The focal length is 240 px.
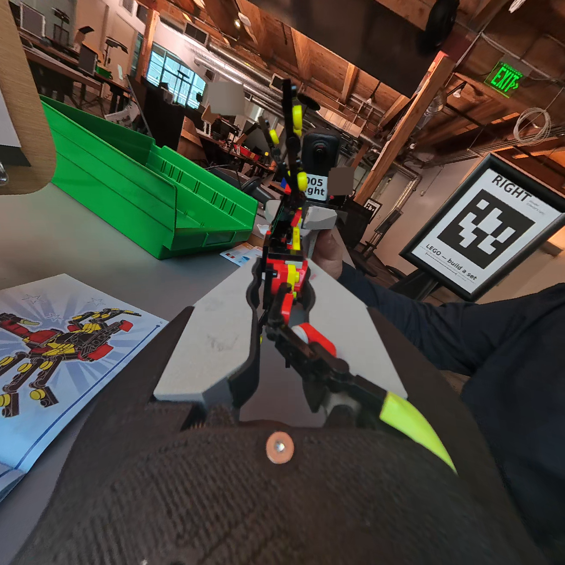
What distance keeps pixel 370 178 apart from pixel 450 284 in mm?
3300

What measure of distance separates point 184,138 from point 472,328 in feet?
3.316

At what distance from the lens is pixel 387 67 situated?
10.110 feet

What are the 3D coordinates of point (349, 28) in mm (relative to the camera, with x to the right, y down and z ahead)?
(856, -3237, 3016)

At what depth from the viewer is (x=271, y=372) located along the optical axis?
9.43 inches

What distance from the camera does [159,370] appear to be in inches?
2.74

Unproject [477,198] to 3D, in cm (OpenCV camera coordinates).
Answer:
(50.2, -21.7, 61.1)

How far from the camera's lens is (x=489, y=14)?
2470 millimetres

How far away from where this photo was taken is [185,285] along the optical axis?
29.7cm

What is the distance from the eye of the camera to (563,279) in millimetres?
3334

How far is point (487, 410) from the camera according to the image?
0.301 m

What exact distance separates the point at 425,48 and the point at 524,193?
12.181ft

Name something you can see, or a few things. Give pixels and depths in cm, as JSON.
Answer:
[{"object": "framed sign", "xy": [489, 229], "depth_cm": 62.0}, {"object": "grey table", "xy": [92, 244], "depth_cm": 27.7}, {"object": "green bin", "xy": [152, 189], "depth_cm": 27.6}]

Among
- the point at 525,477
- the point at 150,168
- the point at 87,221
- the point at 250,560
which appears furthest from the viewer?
the point at 150,168

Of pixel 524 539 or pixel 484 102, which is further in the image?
pixel 484 102

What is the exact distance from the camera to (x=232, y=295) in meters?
0.100

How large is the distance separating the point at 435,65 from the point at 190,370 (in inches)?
180.82

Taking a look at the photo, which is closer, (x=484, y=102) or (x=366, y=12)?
(x=366, y=12)
